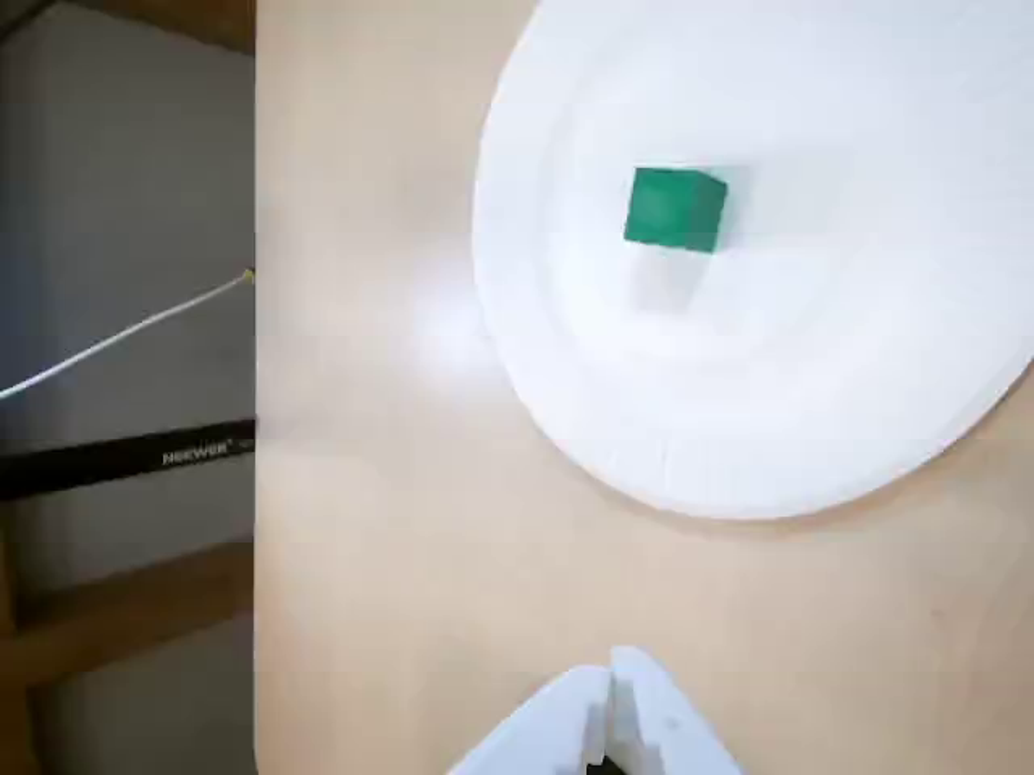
the cube camera distance ... 0.170 m.
required jaw opening for the cube ... 0.029 m.
the plate observed depth ... 0.165 m.
